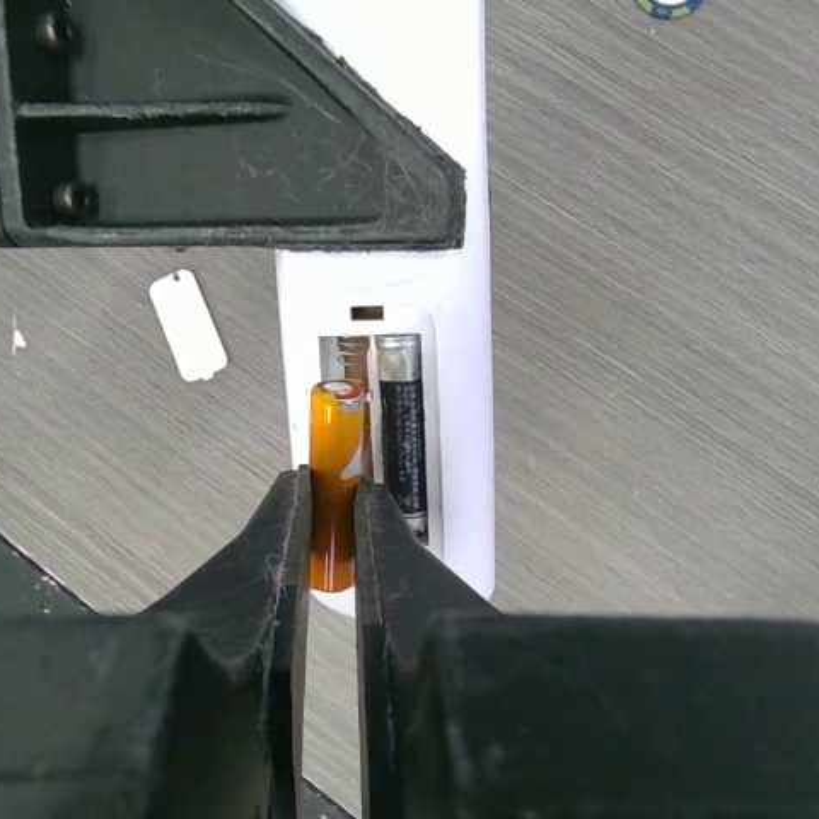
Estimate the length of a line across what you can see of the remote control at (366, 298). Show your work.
Actual size ≈ 4.2 cm
Edge pixels: (280, 300), (490, 296)
Apparent size = √((490 - 280)² + (300 - 296)²) = 210 px
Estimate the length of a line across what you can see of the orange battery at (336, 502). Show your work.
Actual size ≈ 4.1 cm
Edge pixels: (336, 379), (336, 591)
Apparent size = 591 - 379 = 212 px
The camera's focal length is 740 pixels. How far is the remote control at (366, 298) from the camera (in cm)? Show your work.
Distance = focal length × actual size / apparent size = 740 × 4.2 / 210 = 14.8 cm
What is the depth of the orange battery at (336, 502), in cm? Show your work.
Distance = focal length × actual size / apparent size = 740 × 4.1 / 212 = 14.3 cm
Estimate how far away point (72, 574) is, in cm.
42.6
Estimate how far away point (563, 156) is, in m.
0.391
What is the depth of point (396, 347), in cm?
14.8
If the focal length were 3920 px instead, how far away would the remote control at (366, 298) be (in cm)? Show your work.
Distance = focal length × actual size / apparent size = 3920 × 4.2 / 210 = 78.4 cm
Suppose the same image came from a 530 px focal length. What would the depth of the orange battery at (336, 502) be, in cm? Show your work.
Distance = focal length × actual size / apparent size = 530 × 4.1 / 212 = 10.2 cm
